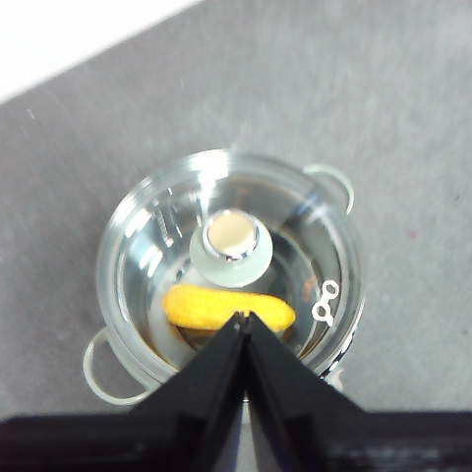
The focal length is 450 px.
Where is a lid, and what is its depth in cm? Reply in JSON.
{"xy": [227, 220], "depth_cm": 36.6}
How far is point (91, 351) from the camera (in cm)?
50.2
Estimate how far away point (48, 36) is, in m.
0.631
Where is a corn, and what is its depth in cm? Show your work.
Position in the image: (194, 307)
Edges: (162, 302), (294, 320)
Size in pixels = √((294 - 162)² + (320 - 302)²) = 133 px
True size ≈ 13.6 cm
Distance from the camera = focal length × true size / size in pixels = 450 × 13.6 / 133 = 46.0 cm
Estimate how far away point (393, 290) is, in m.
0.548
